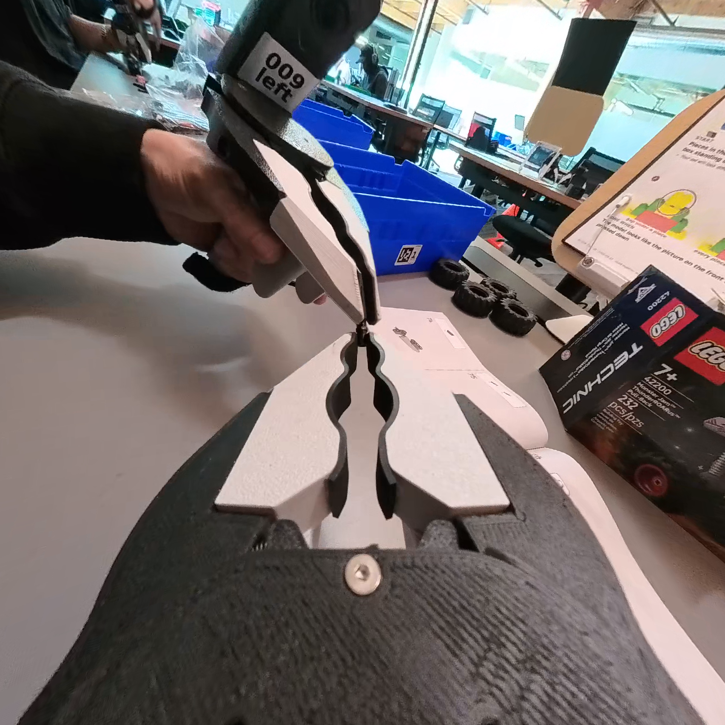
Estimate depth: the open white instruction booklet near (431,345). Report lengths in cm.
33

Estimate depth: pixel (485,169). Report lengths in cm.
200

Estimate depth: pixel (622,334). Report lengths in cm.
27

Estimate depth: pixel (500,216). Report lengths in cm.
215

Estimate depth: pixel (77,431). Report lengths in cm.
17

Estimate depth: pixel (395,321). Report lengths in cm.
34

